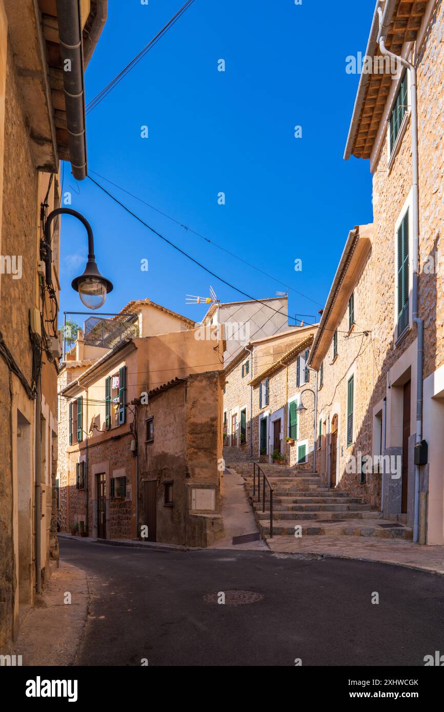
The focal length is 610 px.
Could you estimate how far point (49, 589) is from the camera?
7.30m

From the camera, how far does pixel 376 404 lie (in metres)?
13.1

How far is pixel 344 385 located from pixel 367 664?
532 inches

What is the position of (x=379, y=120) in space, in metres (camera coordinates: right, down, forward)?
(3.39, -5.07, 13.03)

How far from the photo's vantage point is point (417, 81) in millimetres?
10086

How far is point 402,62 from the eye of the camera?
10117mm

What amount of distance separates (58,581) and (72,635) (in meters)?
3.16

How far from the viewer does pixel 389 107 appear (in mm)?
12070

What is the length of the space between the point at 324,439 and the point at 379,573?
13.8 metres

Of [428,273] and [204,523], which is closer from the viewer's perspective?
[428,273]

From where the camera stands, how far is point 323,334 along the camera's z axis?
19906 mm

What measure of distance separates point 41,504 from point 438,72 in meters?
8.21

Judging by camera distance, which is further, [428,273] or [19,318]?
[428,273]

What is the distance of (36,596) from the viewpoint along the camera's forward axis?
6.46 meters

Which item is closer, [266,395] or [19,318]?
[19,318]

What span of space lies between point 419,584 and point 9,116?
584 centimetres

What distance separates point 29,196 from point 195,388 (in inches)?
344

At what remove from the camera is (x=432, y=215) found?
926 centimetres

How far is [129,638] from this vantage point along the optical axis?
16.1 ft

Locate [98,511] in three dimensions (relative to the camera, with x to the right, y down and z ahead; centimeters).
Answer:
(-462, 580, 2258)

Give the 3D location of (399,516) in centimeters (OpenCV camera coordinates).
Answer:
(326, 294, 1112)
